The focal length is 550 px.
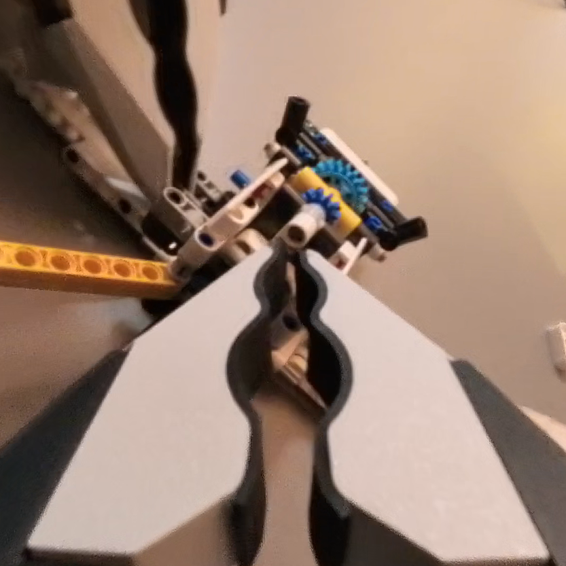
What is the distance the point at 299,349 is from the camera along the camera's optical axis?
191mm

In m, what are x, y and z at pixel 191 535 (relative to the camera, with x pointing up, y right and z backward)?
(-0.031, -0.011, -0.066)

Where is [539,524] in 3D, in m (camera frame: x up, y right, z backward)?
(-0.030, 0.032, -0.066)

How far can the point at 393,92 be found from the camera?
313 millimetres

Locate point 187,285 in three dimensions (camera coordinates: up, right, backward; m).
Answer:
(-0.001, -0.028, -0.160)

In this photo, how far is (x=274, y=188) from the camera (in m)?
0.166

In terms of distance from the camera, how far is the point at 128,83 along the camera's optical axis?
16.2 centimetres

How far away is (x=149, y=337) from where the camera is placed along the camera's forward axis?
0.324 ft

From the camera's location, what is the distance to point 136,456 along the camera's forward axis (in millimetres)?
76

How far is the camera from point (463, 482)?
2.81 inches

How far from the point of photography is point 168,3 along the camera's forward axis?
179mm

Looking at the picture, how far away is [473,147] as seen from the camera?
32.6 cm
